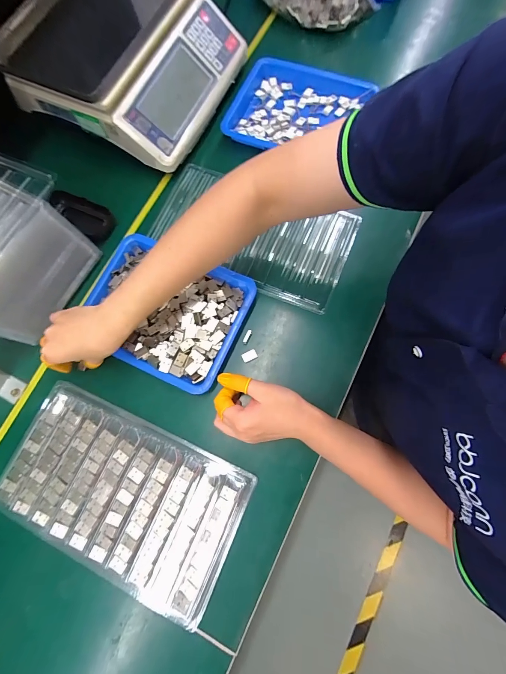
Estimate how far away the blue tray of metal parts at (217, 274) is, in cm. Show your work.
Edges: (97, 277), (233, 343)
Actual span ~ 21.0 cm
Span in pixels = sqrt((233 - 97)**2 + (343 - 277)**2) = 151 px
Focal length ~ 290 px
Depth = focal length * actual span / span in pixels = 290 * 21.0 / 151 = 40.3 cm
